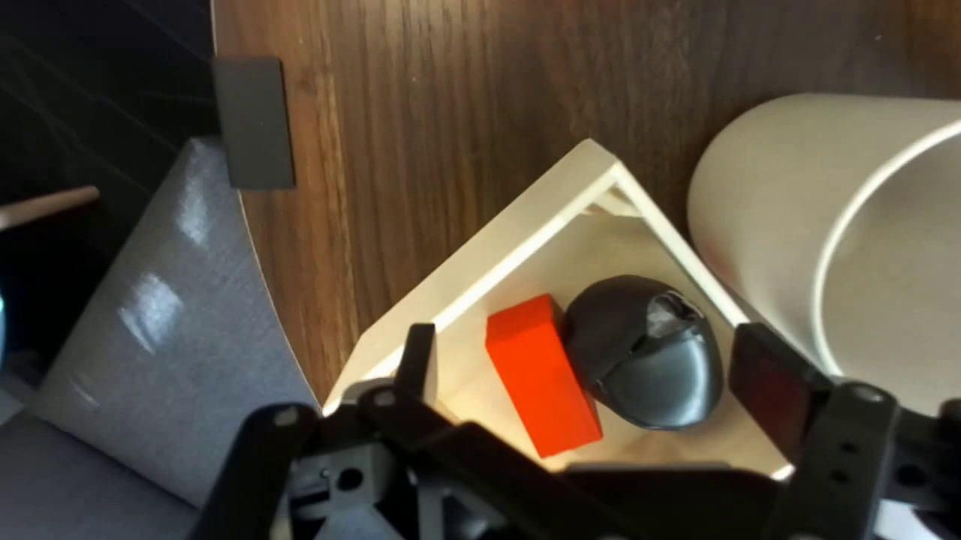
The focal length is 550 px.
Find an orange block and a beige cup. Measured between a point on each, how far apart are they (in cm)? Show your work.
Orange block: pixel (543, 375), depth ≈ 20.7 cm
Beige cup: pixel (781, 194), depth ≈ 14.8 cm
Difference in the image plane ≈ 8.3 cm
Depth difference = 20.7 - 14.8 = 5.9 cm
Total distance = √(difference in the image plane² + depth difference²) = √(8.3² + 5.9²) = 10.2 cm
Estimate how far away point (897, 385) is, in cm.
15.0
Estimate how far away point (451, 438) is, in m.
0.10
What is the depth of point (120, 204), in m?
1.15
